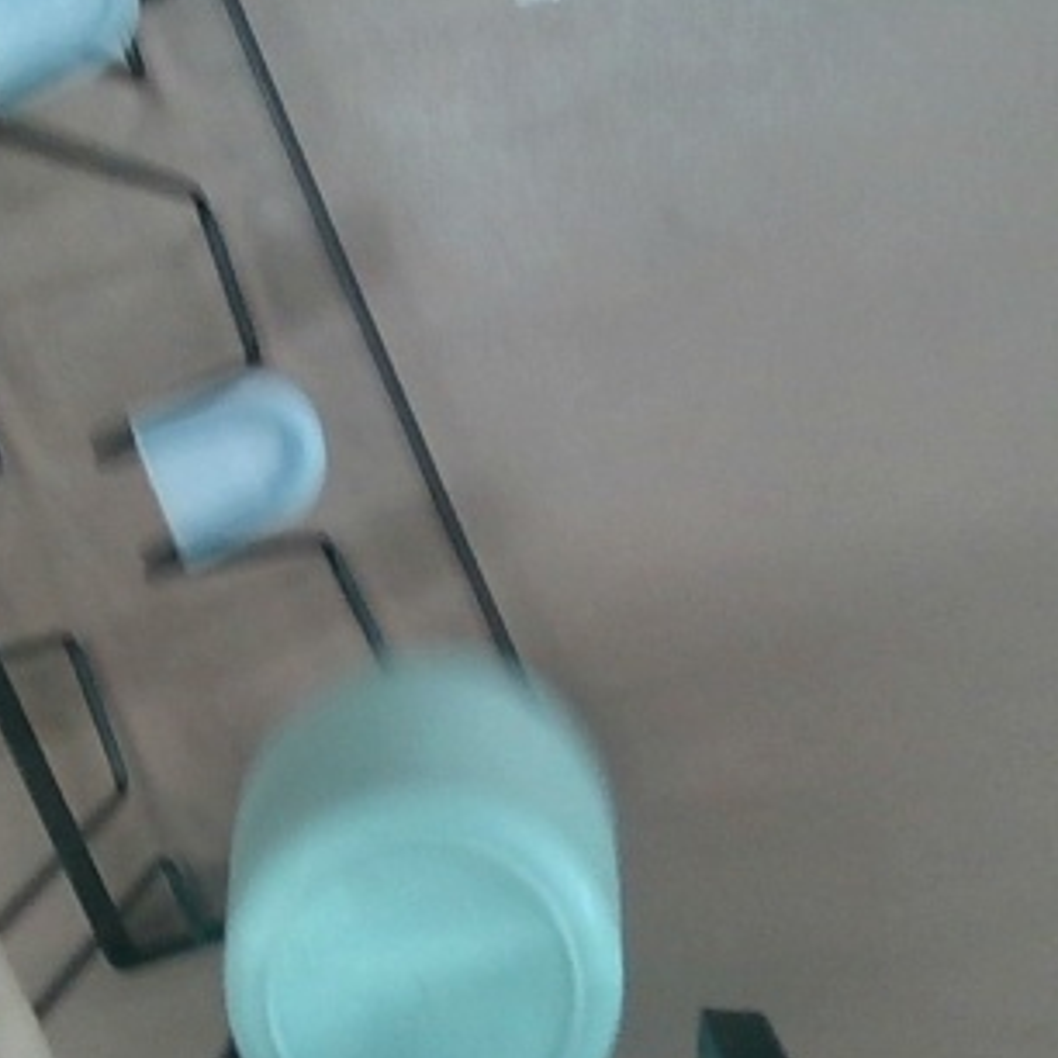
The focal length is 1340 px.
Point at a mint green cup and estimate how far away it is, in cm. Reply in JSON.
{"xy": [420, 907], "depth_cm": 19.4}
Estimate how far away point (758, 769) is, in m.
0.334
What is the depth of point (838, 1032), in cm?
34.2
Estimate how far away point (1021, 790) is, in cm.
32.6
